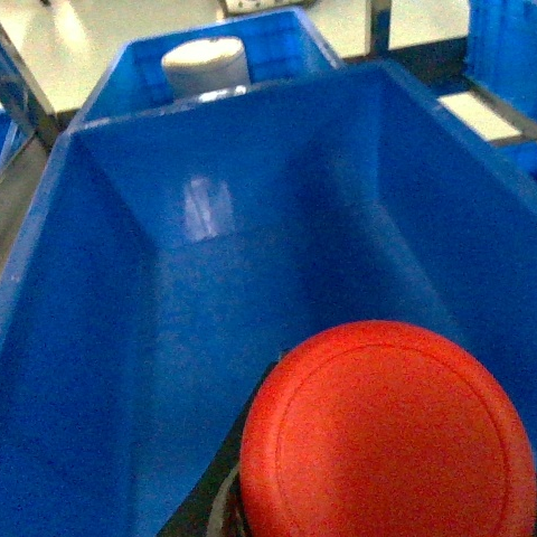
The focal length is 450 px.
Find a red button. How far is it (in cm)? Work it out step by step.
Position in the image: (387, 430)
Opposite edges: (245, 429), (524, 429)
Apparent span = 524 - 245 = 279 px
Real span: about 4.0 cm
Distance = focal length * real span / apparent span = 450 * 4.0 / 279 = 6.5 cm
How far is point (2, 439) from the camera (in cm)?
23.3
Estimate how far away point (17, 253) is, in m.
0.32
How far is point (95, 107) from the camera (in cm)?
58.5
